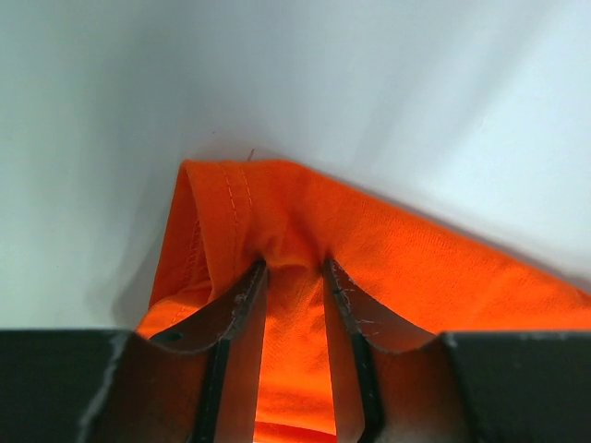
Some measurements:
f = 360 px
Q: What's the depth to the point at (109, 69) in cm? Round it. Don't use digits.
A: eleven centimetres
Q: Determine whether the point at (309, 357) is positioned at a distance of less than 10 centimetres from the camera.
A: no
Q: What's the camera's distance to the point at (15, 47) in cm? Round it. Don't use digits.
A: eleven centimetres
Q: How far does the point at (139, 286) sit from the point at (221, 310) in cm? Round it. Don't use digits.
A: nine centimetres
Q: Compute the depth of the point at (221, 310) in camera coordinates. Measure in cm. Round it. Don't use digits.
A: nine centimetres
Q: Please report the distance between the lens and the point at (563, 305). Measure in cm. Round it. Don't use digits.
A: sixteen centimetres
